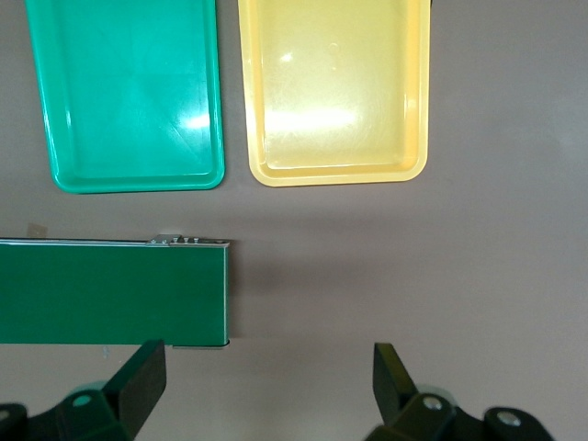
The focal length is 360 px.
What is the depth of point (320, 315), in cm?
59.1
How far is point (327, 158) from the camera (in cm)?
55.0
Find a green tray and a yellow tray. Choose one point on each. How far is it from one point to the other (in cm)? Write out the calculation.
Green tray: at (127, 68), depth ≈ 51.5 cm
Yellow tray: at (335, 69), depth ≈ 52.5 cm
Gap in the image plane ≈ 30.5 cm
Depth gap = 52.5 - 51.5 = 1.0 cm
Distance = √(gap in the image plane² + depth gap²) = √(30.5² + 1.0²) = 30.5 cm
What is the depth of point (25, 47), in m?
0.505
